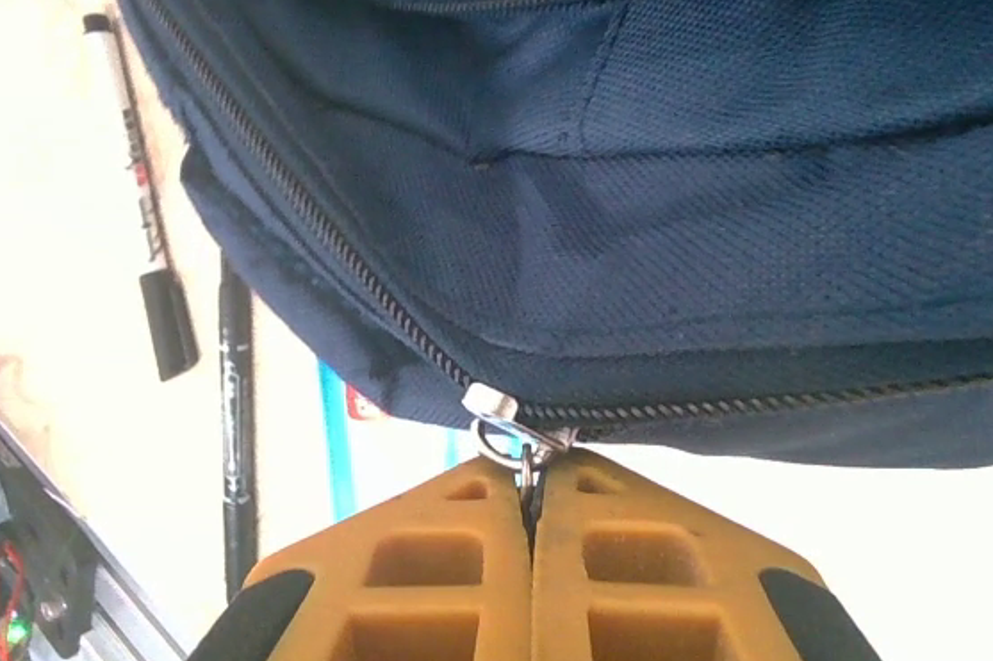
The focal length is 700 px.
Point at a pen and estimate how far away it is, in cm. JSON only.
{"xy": [170, 326], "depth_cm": 26.4}
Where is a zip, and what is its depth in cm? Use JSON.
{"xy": [598, 417], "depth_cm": 8.4}
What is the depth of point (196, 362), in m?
0.268
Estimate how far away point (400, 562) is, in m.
0.072
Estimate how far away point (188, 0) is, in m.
0.140
